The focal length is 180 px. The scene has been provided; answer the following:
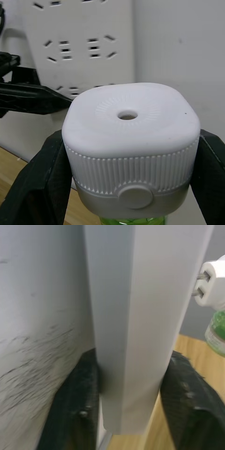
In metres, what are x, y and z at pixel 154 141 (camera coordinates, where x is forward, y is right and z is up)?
(0.063, 0.015, -0.010)

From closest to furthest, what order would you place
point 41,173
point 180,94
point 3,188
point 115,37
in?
point 41,173 → point 180,94 → point 115,37 → point 3,188

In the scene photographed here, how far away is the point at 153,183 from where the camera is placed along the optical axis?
0.068 meters

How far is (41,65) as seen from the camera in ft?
0.537

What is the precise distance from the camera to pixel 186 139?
6.4cm

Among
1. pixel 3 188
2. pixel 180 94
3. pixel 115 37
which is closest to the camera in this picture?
pixel 180 94

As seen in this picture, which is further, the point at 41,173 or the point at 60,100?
the point at 60,100

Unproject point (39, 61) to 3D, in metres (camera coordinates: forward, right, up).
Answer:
(0.162, -0.066, 0.046)

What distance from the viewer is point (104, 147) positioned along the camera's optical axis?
0.204ft

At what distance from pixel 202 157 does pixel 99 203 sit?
46 millimetres

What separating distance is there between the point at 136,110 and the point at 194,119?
0.081ft

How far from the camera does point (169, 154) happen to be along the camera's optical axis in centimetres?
6.3

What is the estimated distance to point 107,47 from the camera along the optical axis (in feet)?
0.497

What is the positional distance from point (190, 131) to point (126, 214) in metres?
0.043

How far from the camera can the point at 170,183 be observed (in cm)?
7.0

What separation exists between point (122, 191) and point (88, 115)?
0.109ft

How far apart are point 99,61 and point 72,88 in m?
0.037

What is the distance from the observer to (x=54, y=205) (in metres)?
0.064

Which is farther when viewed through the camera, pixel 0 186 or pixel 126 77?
pixel 0 186

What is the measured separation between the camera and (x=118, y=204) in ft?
0.240

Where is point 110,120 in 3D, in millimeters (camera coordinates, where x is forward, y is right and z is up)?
(75, -1, -3)

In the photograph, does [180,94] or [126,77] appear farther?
[126,77]
